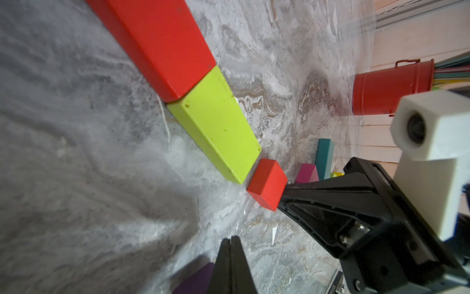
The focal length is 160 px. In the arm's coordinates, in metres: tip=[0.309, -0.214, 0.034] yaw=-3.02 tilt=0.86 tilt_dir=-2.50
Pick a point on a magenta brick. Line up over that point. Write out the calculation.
Magenta brick: at (306, 173)
Going straight down, the gripper lands at: (210, 230)
Offset right in the picture ≈ 0.134 m
Offset up in the picture ≈ 0.017 m
Picture right, in the arm's axes = (cos(yaw), sin(yaw)) = (cos(-3.02), sin(-3.02)) = (-0.993, -0.121)
Picture up, in the arm's axes = (-sin(yaw), cos(yaw)) = (0.121, -0.993)
Move = offset right · picture right + offset up · picture up = 0.134 · (-0.993, -0.121) + 0.017 · (0.121, -0.993) = (-0.131, -0.033) m
Goal = tip + move = (0.309, -0.214) + (-0.131, -0.033) = (0.178, -0.247) m
Distance to move = √((-0.131)² + (-0.033)²) = 0.135 m
Already lined up (within 0.02 m)? 0.135 ≥ 0.02, so no
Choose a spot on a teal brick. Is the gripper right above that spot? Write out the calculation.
Teal brick: at (324, 160)
Going straight down, the gripper lands at: (210, 230)
Offset right in the picture ≈ 0.187 m
Offset up in the picture ≈ 0.027 m
Picture right, in the arm's axes = (cos(yaw), sin(yaw)) = (cos(-3.02), sin(-3.02)) = (-0.993, -0.121)
Picture up, in the arm's axes = (-sin(yaw), cos(yaw)) = (0.121, -0.993)
Move = offset right · picture right + offset up · picture up = 0.187 · (-0.993, -0.121) + 0.027 · (0.121, -0.993) = (-0.182, -0.049) m
Goal = tip + move = (0.309, -0.214) + (-0.182, -0.049) = (0.127, -0.263) m
Distance to move = √((-0.182)² + (-0.049)²) = 0.188 m
Lined up (within 0.02 m)? 0.188 ≥ 0.02, so no
